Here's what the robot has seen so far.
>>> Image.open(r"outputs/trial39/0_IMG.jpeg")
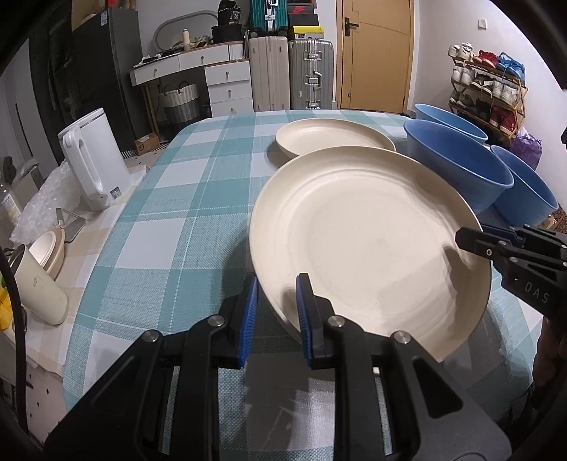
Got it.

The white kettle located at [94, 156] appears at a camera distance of 16.4 inches.
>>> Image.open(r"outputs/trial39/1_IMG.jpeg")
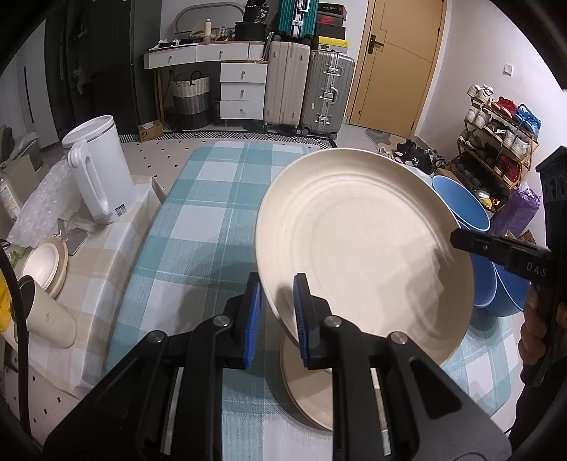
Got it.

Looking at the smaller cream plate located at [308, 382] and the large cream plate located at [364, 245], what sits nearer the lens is the large cream plate.
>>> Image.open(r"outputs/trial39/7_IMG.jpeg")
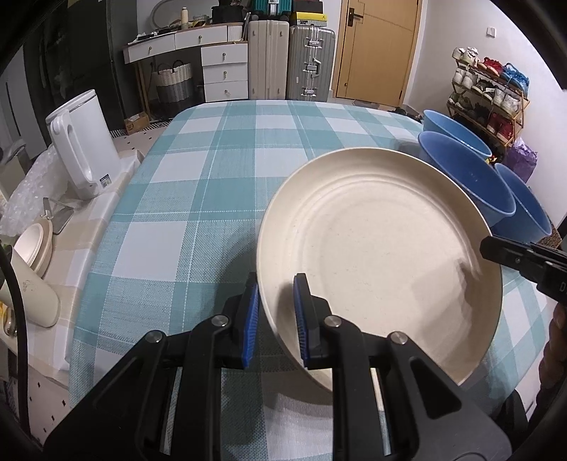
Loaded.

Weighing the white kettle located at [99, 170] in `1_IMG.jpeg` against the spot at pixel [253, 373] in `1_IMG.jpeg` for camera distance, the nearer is the spot at pixel [253, 373] in `1_IMG.jpeg`.
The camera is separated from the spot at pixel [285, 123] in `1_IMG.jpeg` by 81.6 inches.
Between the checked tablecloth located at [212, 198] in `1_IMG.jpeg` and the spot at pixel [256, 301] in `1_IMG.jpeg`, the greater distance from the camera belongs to the checked tablecloth located at [212, 198] in `1_IMG.jpeg`.
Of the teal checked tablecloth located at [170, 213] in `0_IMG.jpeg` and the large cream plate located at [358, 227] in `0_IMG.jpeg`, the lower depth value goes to the large cream plate.
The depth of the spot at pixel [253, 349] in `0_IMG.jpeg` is 6.3 inches.
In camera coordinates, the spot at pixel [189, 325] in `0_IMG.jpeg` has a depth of 7.1 inches.
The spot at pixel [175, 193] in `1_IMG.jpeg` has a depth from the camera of 18.2 inches.
